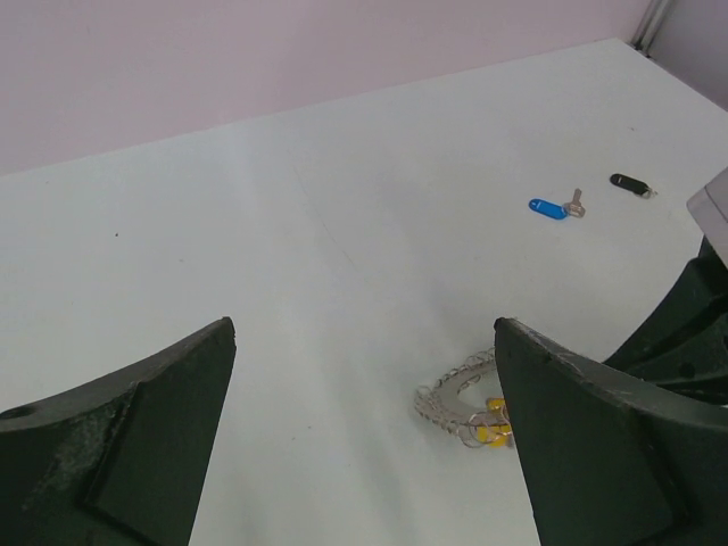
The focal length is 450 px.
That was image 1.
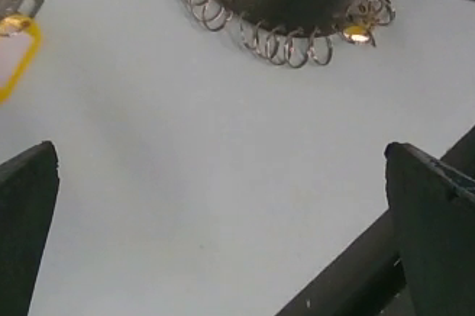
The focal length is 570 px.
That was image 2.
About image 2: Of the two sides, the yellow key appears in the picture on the left.
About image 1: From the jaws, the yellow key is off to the right as seen in the photo.
